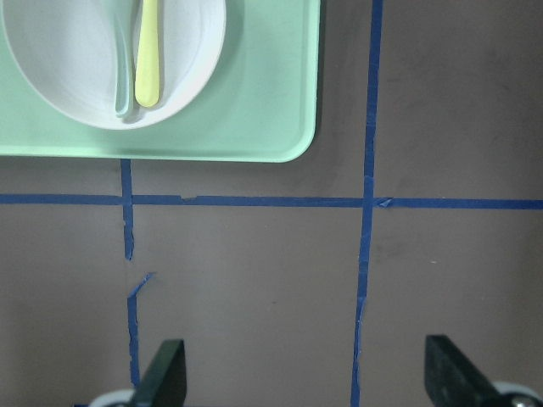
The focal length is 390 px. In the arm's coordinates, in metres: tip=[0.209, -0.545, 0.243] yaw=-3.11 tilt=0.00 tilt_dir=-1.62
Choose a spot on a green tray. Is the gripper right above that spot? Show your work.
Green tray: pixel (253, 114)
Going straight down, the gripper lands at: (286, 236)
Error right in the picture ≈ -0.031 m
Error up in the picture ≈ 0.124 m
Picture right, in the arm's axes = (cos(yaw), sin(yaw)) = (cos(-3.11), sin(-3.11)) = (-1.000, -0.032)
Picture up, in the arm's axes = (-sin(yaw), cos(yaw)) = (0.032, -1.000)
Move = error right × picture right + error up × picture up = -0.031 × (-1.000, -0.032) + 0.124 × (0.032, -1.000) = (0.035, -0.123) m
Target = tip + move = (0.209, -0.545) + (0.035, -0.123) = (0.244, -0.668) m
Length of the move = √(0.035² + (-0.123)²) = 0.128 m
Lined up (within 0.02 m)? 0.128 ≥ 0.02, so no
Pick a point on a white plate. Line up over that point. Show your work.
White plate: pixel (59, 38)
Going straight down, the gripper lands at: (286, 236)
Error right in the picture ≈ -0.209 m
Error up in the picture ≈ 0.196 m
Picture right, in the arm's axes = (cos(yaw), sin(yaw)) = (cos(-3.11), sin(-3.11)) = (-1.000, -0.032)
Picture up, in the arm's axes = (-sin(yaw), cos(yaw)) = (0.032, -1.000)
Move = error right × picture right + error up × picture up = -0.209 × (-1.000, -0.032) + 0.196 × (0.032, -1.000) = (0.215, -0.189) m
Target = tip + move = (0.209, -0.545) + (0.215, -0.189) = (0.424, -0.734) m
Length of the move = √(0.215² + (-0.189)²) = 0.286 m
Lined up already (within 0.02 m)? 0.286 ≥ 0.02, so no
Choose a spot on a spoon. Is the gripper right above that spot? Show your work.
Spoon: pixel (125, 106)
Going straight down, the gripper lands at: (286, 236)
Error right in the picture ≈ -0.153 m
Error up in the picture ≈ 0.133 m
Picture right, in the arm's axes = (cos(yaw), sin(yaw)) = (cos(-3.11), sin(-3.11)) = (-1.000, -0.032)
Picture up, in the arm's axes = (-sin(yaw), cos(yaw)) = (0.032, -1.000)
Move = error right × picture right + error up × picture up = -0.153 × (-1.000, -0.032) + 0.133 × (0.032, -1.000) = (0.157, -0.128) m
Target = tip + move = (0.209, -0.545) + (0.157, -0.128) = (0.366, -0.673) m
Length of the move = √(0.157² + (-0.128)²) = 0.203 m
Lined up (within 0.02 m)? 0.203 ≥ 0.02, so no
